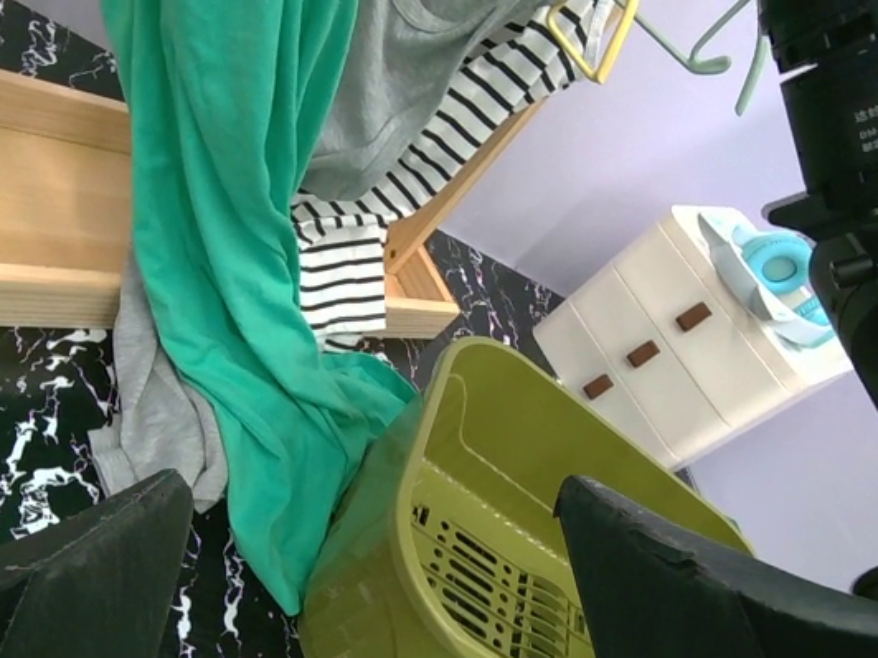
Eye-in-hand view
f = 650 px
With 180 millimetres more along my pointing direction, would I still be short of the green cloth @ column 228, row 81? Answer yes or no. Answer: yes
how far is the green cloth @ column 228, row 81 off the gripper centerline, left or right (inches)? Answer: left by 3.6 inches
